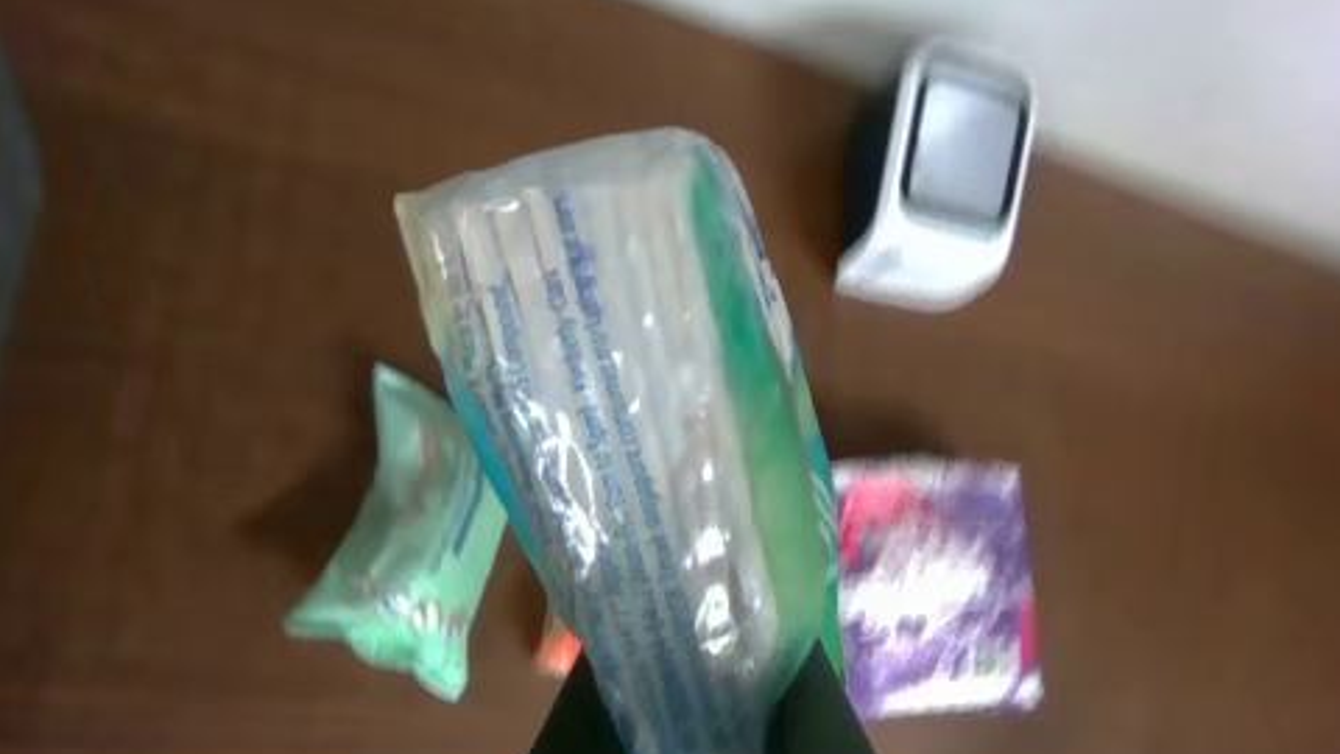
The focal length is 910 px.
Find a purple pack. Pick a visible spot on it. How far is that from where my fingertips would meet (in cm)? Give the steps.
Where the fingertips would meet: pixel (703, 680), depth ≈ 9.5 cm
Purple pack: pixel (936, 557), depth ≈ 44.7 cm
Ahead = object depth - fingertip depth = 44.7 - 9.5 = 35.2 cm
Right of the fingertips ≈ 11.2 cm
Down from the fingertips ≈ 6.4 cm
Straight-line distance = √(ahead² + right² + down²) = √(35.2² + 11.2² + 6.4²) = 37.5 cm
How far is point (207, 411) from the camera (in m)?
0.397
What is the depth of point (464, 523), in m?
0.387
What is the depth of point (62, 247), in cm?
38.8
